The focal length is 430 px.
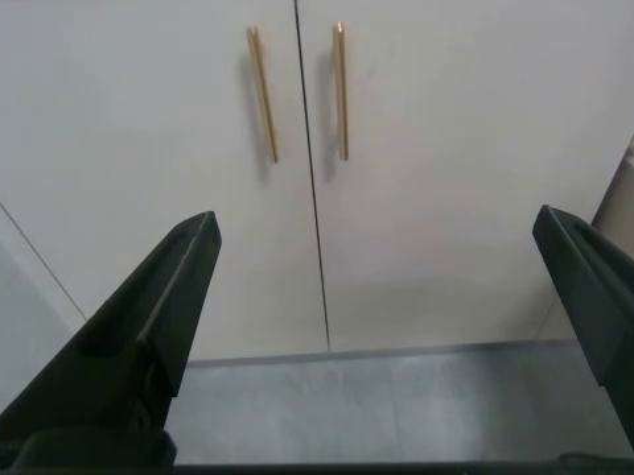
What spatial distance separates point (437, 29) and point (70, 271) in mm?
568

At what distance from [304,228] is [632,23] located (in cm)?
42.9

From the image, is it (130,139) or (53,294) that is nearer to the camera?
(130,139)

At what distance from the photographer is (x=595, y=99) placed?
1.520 feet

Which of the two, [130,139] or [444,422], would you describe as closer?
[130,139]

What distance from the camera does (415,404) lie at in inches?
32.40

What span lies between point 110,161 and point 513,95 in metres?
0.46

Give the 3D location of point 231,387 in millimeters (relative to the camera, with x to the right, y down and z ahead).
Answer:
(-172, 304, 876)

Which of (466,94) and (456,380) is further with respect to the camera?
(456,380)

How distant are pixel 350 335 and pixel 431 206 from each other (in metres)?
0.31

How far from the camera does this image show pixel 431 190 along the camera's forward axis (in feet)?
1.79

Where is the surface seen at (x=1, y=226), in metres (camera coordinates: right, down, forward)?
(-0.397, -0.014, 0.565)

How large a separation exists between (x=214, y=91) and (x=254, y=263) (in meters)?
0.26

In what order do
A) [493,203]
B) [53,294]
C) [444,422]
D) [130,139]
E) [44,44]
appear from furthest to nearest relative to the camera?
[444,422] → [53,294] → [493,203] → [130,139] → [44,44]

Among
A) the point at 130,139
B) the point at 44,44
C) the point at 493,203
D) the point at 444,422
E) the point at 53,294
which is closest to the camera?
the point at 44,44

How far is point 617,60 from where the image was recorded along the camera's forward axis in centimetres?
43.2

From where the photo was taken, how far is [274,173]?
520 mm

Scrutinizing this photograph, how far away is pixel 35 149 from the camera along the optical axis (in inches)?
19.30

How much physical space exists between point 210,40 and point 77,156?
0.693 feet

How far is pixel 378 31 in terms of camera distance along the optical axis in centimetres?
40.9

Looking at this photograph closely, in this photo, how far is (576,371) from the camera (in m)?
0.83

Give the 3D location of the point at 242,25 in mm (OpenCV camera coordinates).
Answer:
(-69, -197, 404)

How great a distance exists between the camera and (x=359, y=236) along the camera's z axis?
0.60 m
